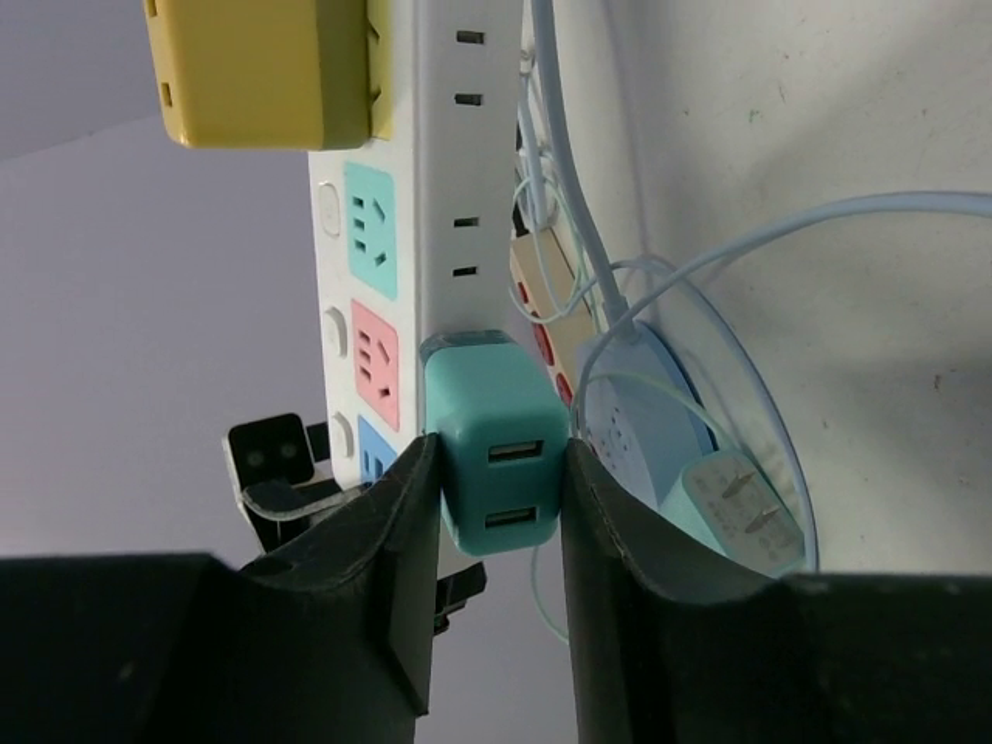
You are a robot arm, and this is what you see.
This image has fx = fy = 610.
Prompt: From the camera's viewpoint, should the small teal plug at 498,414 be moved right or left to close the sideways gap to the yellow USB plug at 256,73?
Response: left

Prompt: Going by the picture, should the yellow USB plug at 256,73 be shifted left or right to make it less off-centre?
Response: right

